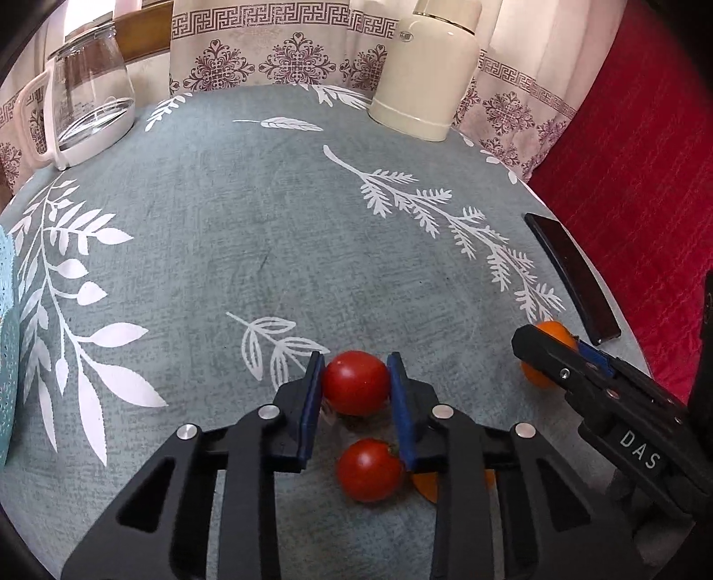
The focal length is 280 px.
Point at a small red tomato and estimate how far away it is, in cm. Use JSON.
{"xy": [355, 381], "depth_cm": 10.4}
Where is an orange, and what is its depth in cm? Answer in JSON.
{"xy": [555, 329], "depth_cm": 11.9}
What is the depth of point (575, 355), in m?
0.09
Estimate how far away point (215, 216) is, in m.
0.17
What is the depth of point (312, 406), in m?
0.09
